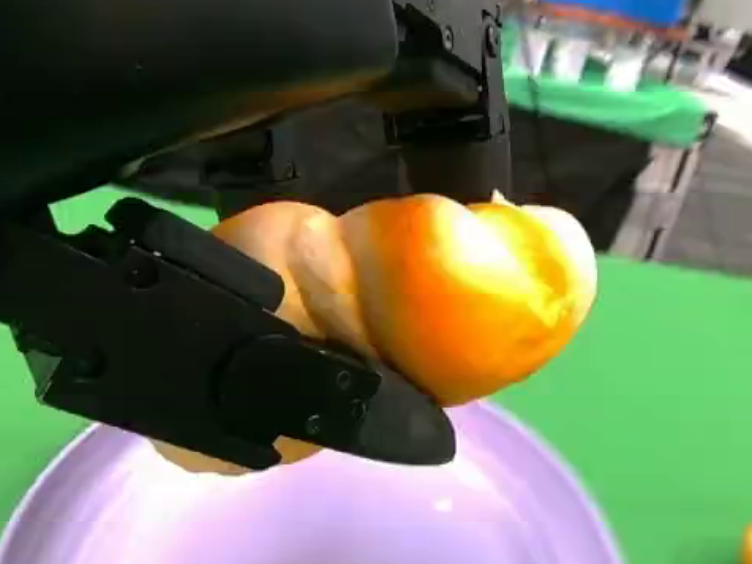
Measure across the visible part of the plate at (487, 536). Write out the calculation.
True size ≈ 19.4 cm
Opposite edges: (15, 512), (597, 512)
Size in pixels = 597 − 15 = 582 px
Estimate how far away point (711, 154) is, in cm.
104.1
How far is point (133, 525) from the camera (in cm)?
21.4
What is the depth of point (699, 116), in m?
0.953
